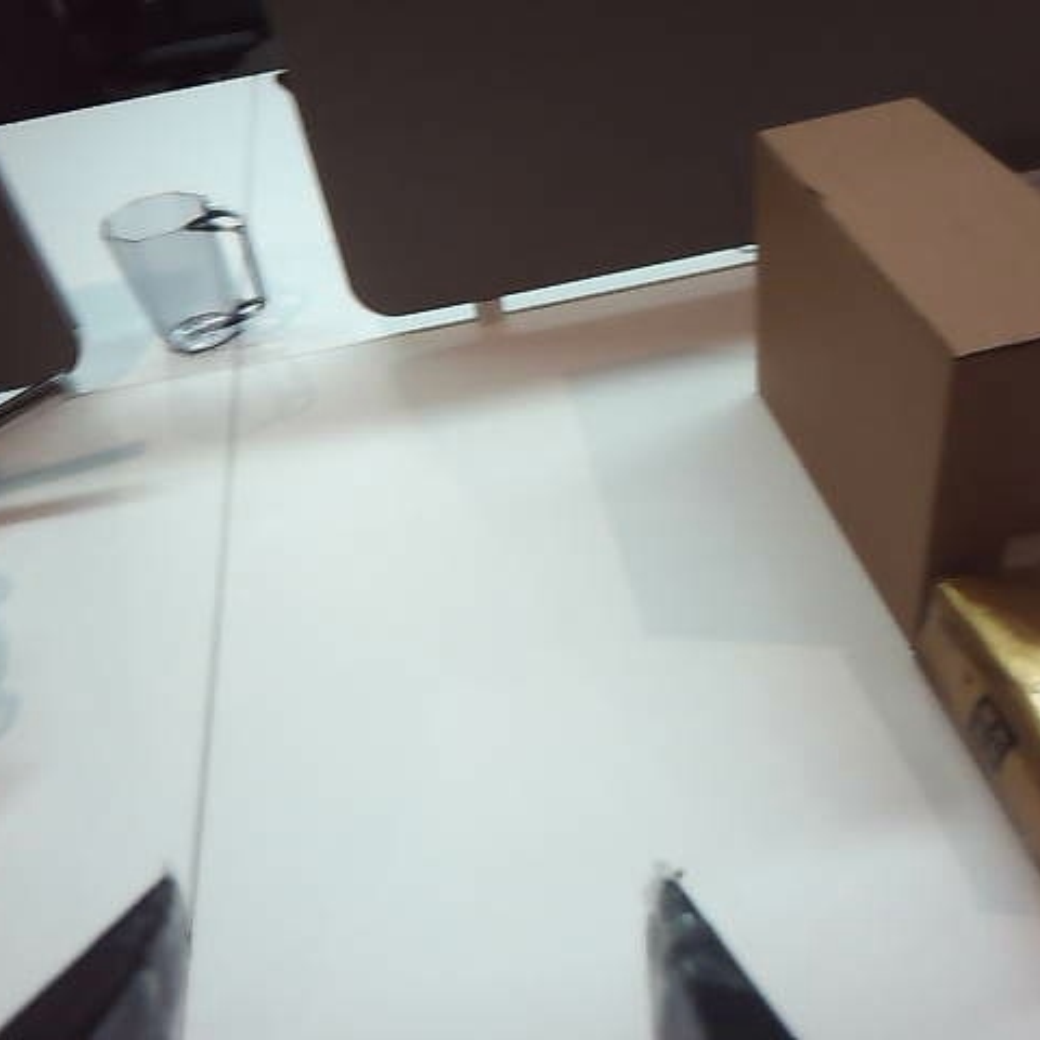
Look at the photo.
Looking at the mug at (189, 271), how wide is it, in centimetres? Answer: 10 cm
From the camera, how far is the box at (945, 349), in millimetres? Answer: 377 mm
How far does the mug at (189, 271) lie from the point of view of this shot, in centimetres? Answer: 75 cm
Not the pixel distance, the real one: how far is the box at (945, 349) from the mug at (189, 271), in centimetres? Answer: 57 cm
